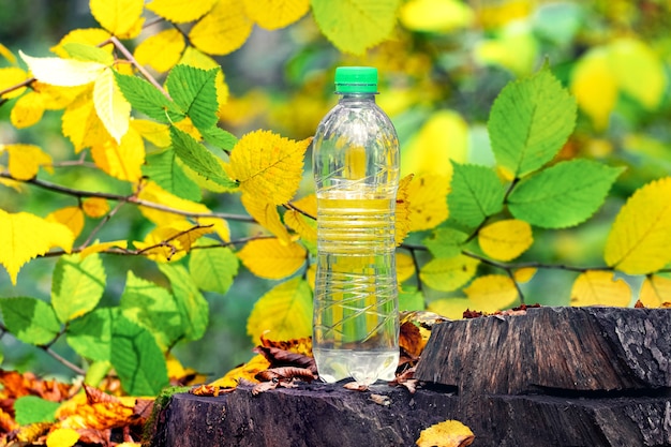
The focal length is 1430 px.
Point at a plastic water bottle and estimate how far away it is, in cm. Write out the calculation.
Position in the image: (357, 234)
Edges: (355, 66), (359, 382)
Span in the image = √((359 - 355)² + (382 - 66)²) = 316 px
True span ≈ 24.4 cm
Depth = focal length × true span / span in the image = 1430 × 24.4 / 316 = 110.4 cm
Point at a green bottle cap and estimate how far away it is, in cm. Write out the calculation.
Position in the image: (356, 79)
Edges: (336, 79), (376, 79)
Span in the image = 376 - 336 = 40 px
True span ≈ 3.0 cm
Depth = focal length × true span / span in the image = 1430 × 3.0 / 40 = 107.2 cm
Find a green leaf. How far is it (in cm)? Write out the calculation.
Position in the image: (563, 193)
Edges: (510, 211), (623, 169)
Span in the image = √((623 - 510)² + (211 - 169)²) = 121 px
True span ≈ 9.8 cm
Depth = focal length × true span / span in the image = 1430 × 9.8 / 121 = 115.8 cm
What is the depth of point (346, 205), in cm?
114.4
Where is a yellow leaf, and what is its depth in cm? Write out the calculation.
Position in the image: (63, 71)
Edges: (28, 66), (107, 69)
Span in the image = √((107 - 28)² + (69 - 66)²) = 79 px
True span ≈ 6.0 cm
Depth = focal length × true span / span in the image = 1430 × 6.0 / 79 = 108.6 cm
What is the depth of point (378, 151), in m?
1.163
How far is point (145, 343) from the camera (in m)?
1.219
